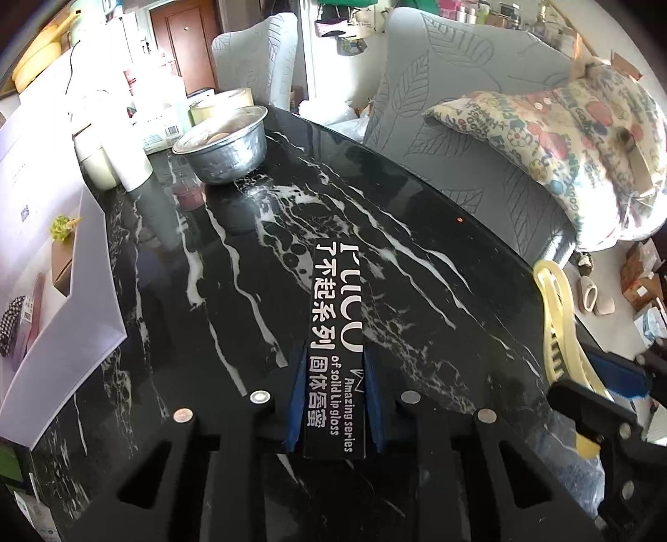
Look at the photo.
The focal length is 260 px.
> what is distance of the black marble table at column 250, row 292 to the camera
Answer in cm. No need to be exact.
I'd estimate 15cm.
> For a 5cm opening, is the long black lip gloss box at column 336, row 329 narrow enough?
Yes.
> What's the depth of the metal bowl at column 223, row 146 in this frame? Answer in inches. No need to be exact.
About 7in.
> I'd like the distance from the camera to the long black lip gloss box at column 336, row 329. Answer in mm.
Maybe 116mm.
